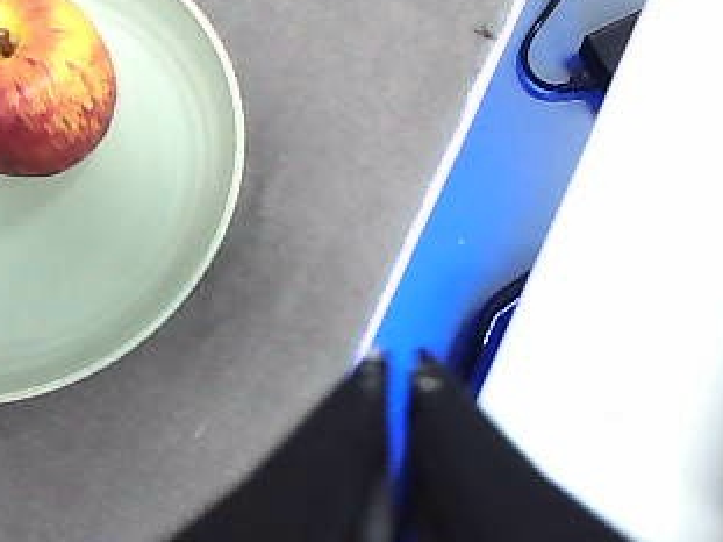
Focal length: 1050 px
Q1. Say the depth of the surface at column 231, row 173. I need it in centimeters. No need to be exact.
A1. 42 cm

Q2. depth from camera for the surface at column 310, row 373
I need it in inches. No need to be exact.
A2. 17 in

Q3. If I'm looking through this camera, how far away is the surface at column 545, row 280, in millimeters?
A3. 428 mm

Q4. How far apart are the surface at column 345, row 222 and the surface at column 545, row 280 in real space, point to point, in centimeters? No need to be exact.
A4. 9 cm

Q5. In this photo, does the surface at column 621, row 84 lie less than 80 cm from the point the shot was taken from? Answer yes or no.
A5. yes

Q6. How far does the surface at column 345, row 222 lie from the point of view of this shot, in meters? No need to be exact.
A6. 0.44 m

